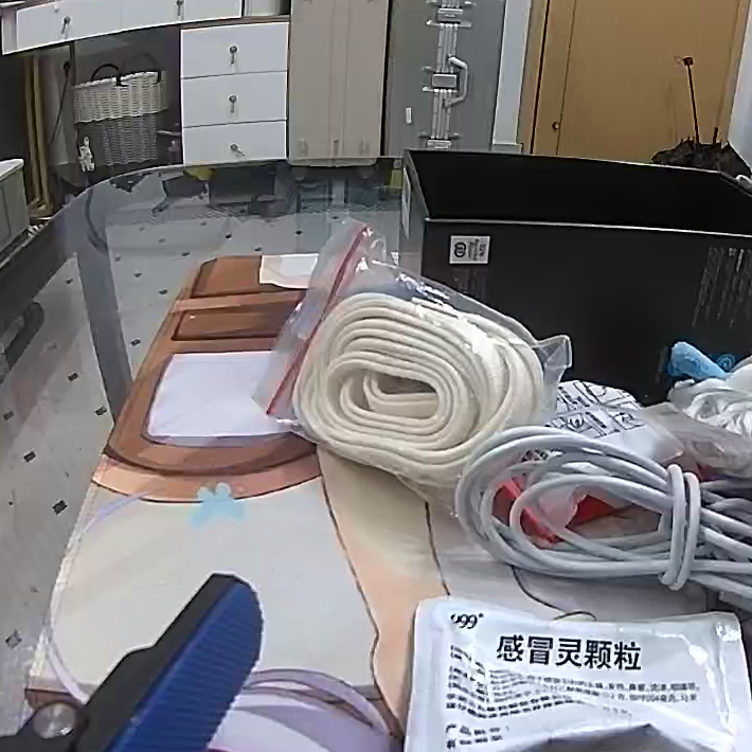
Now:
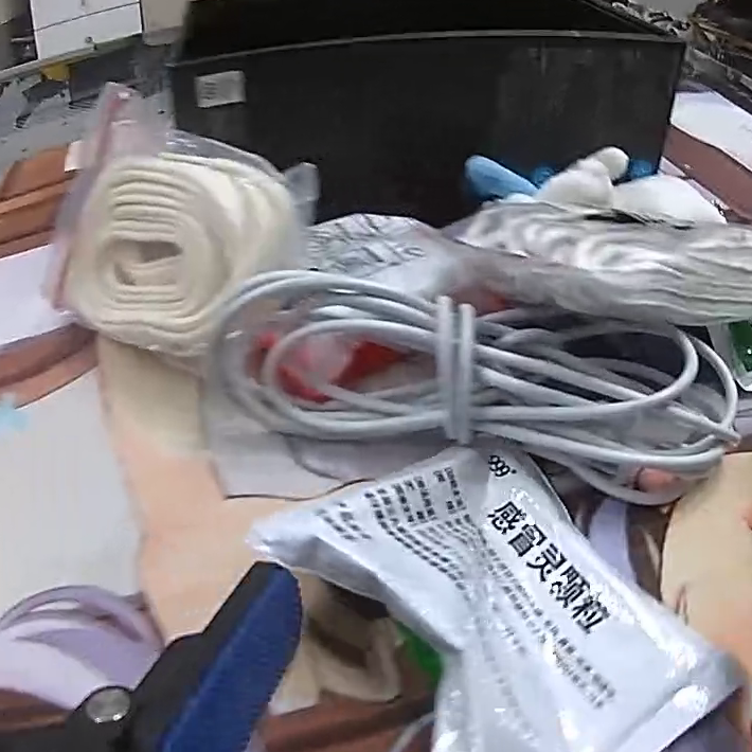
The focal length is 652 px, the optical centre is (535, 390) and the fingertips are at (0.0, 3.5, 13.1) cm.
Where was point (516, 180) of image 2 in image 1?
[709, 365]
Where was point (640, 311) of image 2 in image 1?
out of view
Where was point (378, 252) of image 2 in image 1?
[600, 418]
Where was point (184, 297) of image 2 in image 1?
[434, 432]
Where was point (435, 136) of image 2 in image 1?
[641, 317]
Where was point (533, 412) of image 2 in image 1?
[739, 567]
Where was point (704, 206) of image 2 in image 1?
out of view
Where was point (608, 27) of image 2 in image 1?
out of view
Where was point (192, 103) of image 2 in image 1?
[442, 257]
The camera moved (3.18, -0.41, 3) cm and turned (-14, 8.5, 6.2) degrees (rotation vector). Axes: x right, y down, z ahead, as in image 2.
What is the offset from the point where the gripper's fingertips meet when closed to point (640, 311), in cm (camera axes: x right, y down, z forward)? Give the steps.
Match in image 1: out of view, so can't triangulate
Depth by eye ~ 14.0 cm
Right of the camera = (x - centre x) * depth / focal length = (640 - 535) * 14.0 / 652 = 2.3 cm
Down from the camera = (y - centre y) * depth / focal length = (311 - 390) * 14.0 / 652 = -1.7 cm
From the fingertips = (right, down, depth) - fingertips = (2.3, -1.7, 14.0) - (0.0, 3.5, 13.1) = (2.3, -5.2, 0.9) cm
Between the fingers? no
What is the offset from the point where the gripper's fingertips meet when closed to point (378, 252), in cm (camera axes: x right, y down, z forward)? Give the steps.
Match in image 1: (600, 418)
Lens distortion: small
Corrected for the turn = (600, 418) rotated by (14, -8.5, -6.2) degrees = (497, 255)
Shift in x = 497 - 378 = 119 px
Pixels from centre = 497 - 535 = -38 px
Depth = (focal length * move right - pixels from centre * move ahead) / shift = (652 * 3.18 - (-38) * 3) / 119 = (2073.36 - (-114)) / 119 = 2187.36 / 119 = 18.4 cm
Right of the camera ~ -4.6 cm
Down from the camera ~ -4.0 cm
From the fingertips = (right, down, depth) - fingertips = (-4.6, -4.0, 18.4) - (0.0, 3.5, 13.1) = (-4.6, -7.5, 5.3) cm
Between the fingers? no
